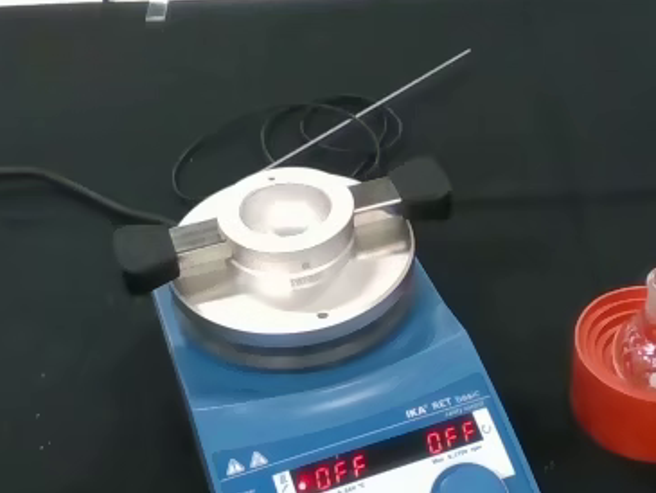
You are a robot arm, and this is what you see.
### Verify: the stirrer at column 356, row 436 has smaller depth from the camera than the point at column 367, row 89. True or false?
True

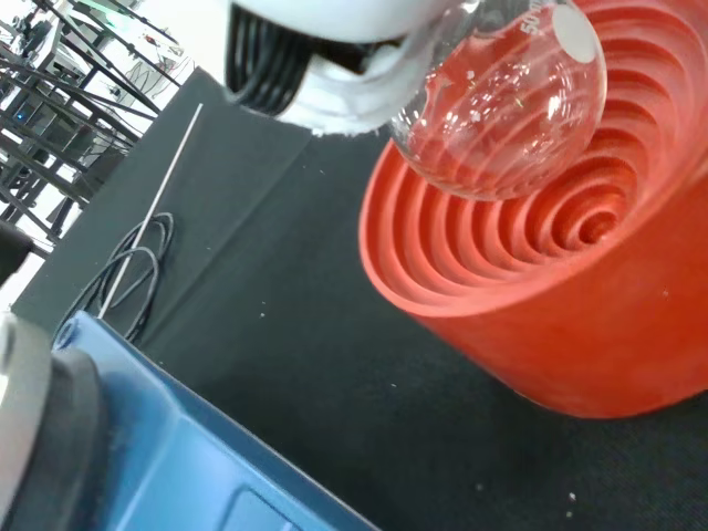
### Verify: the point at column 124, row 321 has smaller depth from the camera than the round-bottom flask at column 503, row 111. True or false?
False

